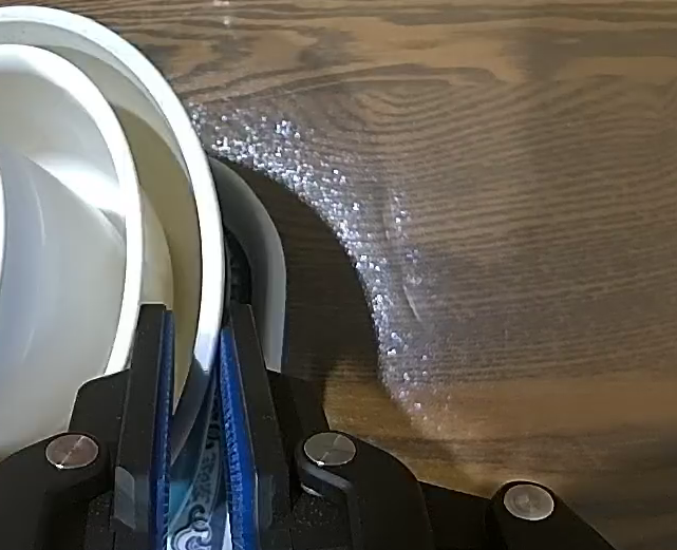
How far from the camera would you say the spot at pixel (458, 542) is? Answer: 8 cm
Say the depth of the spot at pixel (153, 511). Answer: 8 cm
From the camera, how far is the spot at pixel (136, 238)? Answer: 11 cm
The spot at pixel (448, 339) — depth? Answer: 18 cm
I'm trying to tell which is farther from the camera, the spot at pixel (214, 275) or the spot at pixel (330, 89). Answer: the spot at pixel (330, 89)
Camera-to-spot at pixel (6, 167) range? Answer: 11 cm
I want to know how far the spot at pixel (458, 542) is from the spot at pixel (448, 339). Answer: 10 cm
